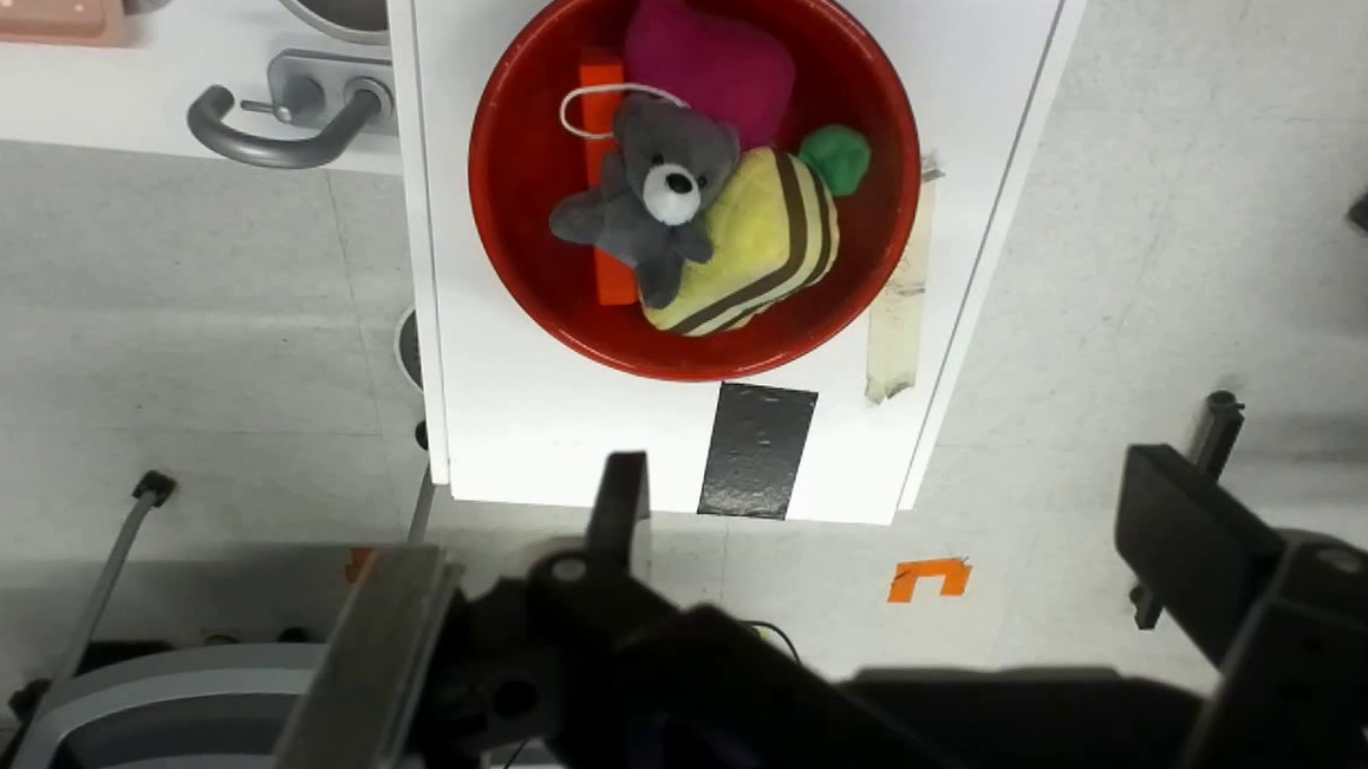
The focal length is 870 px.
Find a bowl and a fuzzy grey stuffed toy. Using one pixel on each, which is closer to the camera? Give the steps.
Bowl: at (526, 151), depth ≈ 31.2 cm
Fuzzy grey stuffed toy: at (668, 167), depth ≈ 27.0 cm
Comparison: 27.0 < 31.2
Closer: fuzzy grey stuffed toy
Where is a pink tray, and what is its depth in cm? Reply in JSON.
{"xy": [53, 4], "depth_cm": 63.2}
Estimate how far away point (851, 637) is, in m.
1.71
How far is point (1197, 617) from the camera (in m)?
0.14
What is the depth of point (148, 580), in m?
1.65
